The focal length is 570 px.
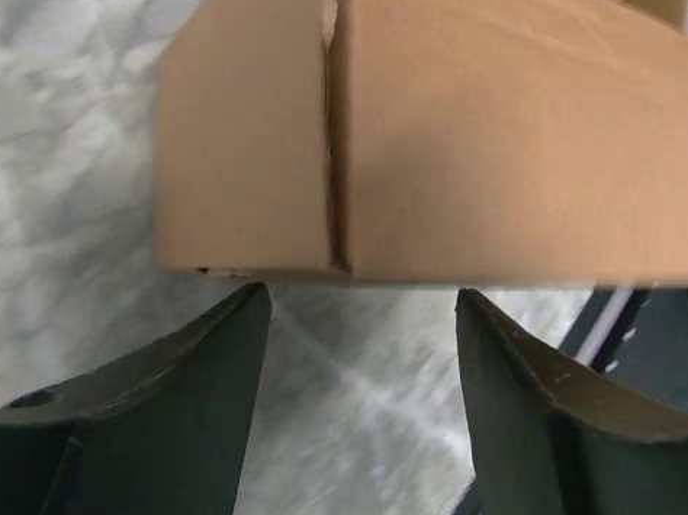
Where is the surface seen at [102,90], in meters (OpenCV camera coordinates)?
(-0.065, -0.046, 0.157)

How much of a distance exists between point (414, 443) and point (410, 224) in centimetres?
14.6

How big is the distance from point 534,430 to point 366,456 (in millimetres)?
136

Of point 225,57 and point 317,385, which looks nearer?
point 225,57

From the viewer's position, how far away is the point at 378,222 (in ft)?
0.263

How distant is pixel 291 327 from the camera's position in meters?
0.184

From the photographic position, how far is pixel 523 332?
0.355 ft

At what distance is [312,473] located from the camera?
188 millimetres

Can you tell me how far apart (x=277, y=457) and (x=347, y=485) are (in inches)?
1.14

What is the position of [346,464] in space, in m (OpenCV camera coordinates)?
(0.001, 0.070, 0.194)

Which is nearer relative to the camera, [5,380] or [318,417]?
[5,380]

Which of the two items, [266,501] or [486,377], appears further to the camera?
[266,501]

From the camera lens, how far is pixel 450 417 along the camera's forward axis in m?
0.217

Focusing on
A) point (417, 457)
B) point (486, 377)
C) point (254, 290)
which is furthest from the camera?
point (417, 457)

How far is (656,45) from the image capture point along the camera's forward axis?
0.372 ft

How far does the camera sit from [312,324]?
188mm

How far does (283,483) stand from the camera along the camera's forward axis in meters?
0.182

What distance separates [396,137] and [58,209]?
107 mm

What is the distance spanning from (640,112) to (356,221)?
2.80 inches

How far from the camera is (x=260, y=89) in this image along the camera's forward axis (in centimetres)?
9.7

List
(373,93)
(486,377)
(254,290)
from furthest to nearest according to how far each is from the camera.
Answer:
(254,290) → (486,377) → (373,93)

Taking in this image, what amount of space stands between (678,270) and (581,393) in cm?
5.2

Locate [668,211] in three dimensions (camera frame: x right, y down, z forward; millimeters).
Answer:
(68, -10, 113)
